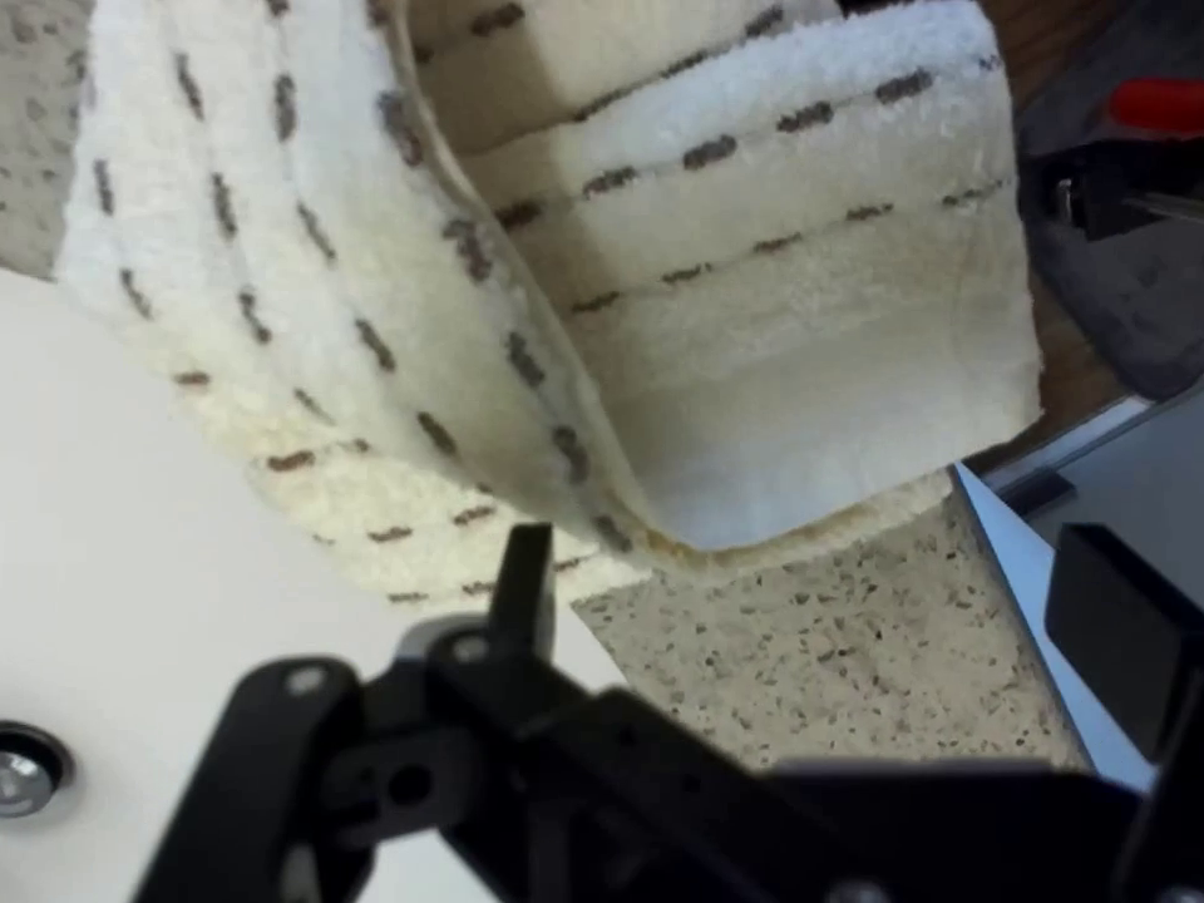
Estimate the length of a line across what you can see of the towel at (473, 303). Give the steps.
True size ≈ 17.7 cm
Opposite edges: (82, 303), (1029, 303)
Size in the image = 1029 - 82 = 947 px
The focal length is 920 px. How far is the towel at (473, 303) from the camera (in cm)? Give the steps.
Distance = focal length × true size / size in the image = 920 × 17.7 / 947 = 17.2 cm
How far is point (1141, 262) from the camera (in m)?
1.113
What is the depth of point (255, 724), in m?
0.100
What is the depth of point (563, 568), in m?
0.205
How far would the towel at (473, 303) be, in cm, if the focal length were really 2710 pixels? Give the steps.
Distance = focal length × true size / size in the image = 2710 × 17.7 / 947 = 50.7 cm
